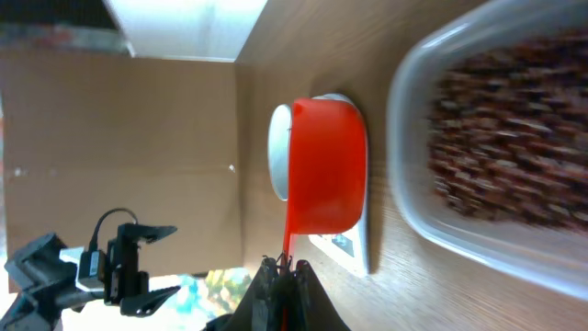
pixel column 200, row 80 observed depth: 1134 mm
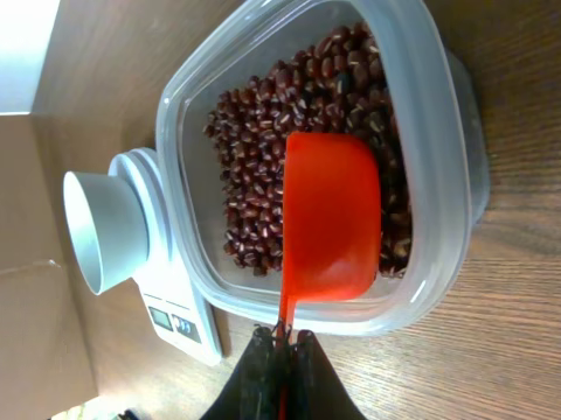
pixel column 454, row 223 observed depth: 90 mm
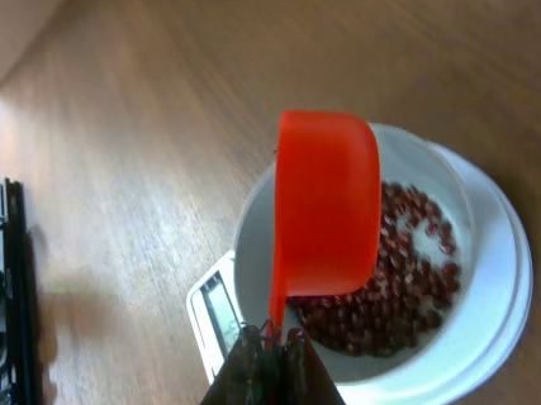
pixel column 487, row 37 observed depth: 272 mm
